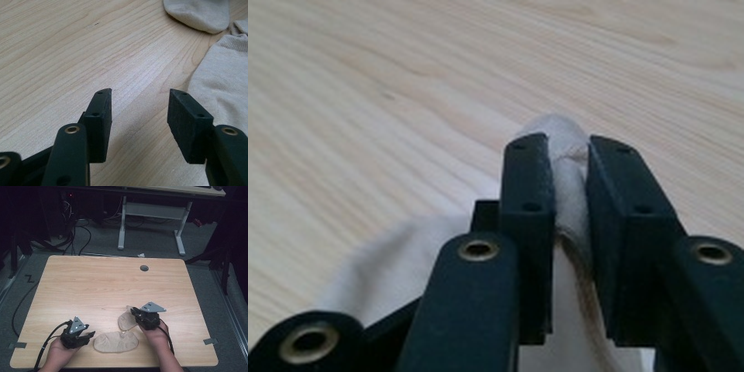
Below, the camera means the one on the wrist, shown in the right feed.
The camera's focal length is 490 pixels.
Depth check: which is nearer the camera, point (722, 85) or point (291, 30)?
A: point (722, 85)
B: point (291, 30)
A: point (722, 85)
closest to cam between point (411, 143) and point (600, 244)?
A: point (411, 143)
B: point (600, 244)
B: point (600, 244)
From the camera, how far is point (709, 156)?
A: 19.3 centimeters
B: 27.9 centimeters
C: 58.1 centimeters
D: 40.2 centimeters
A: 19.3 centimeters
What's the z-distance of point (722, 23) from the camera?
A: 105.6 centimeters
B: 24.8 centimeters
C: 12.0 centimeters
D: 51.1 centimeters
B: 24.8 centimeters
